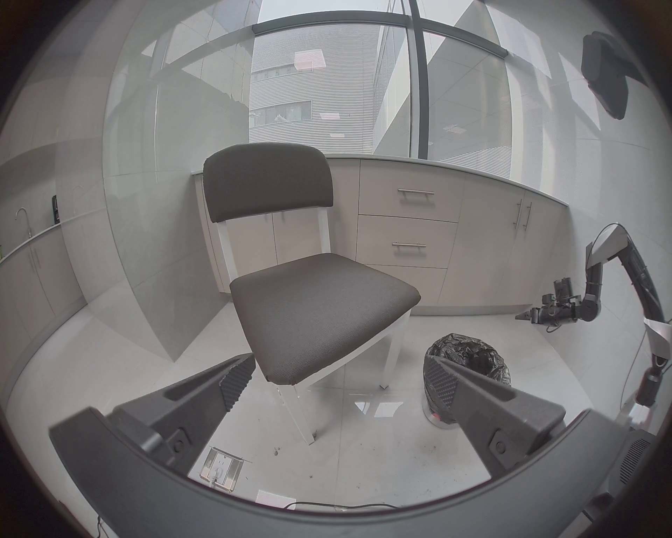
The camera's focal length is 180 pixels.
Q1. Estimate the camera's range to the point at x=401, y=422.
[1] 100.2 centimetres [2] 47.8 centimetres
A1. 2

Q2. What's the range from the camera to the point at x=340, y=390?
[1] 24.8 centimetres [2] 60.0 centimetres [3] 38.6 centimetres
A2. 2

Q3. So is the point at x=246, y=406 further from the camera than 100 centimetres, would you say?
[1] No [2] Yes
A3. 1

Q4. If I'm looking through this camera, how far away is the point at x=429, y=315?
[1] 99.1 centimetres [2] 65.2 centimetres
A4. 1

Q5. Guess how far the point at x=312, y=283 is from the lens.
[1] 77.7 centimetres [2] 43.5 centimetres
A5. 2

